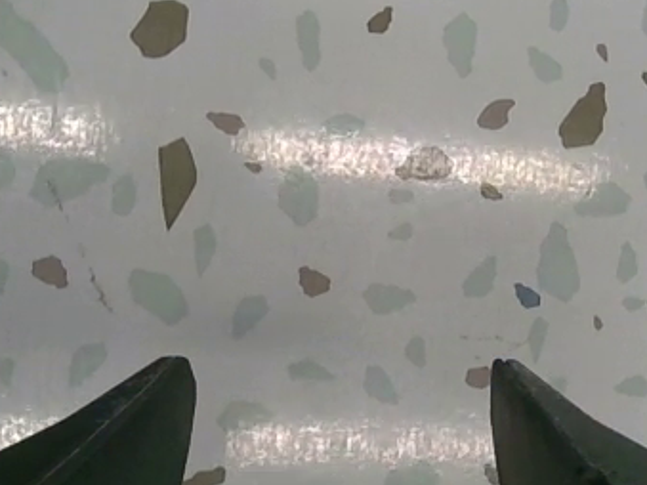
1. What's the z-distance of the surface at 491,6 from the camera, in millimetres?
241 mm
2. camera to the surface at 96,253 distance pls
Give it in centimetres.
22.9 cm
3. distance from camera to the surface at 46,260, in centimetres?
22.7 cm
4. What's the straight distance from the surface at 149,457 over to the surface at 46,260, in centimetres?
12.2 cm
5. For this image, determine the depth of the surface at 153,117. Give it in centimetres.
22.8 cm
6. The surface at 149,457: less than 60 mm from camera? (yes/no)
no
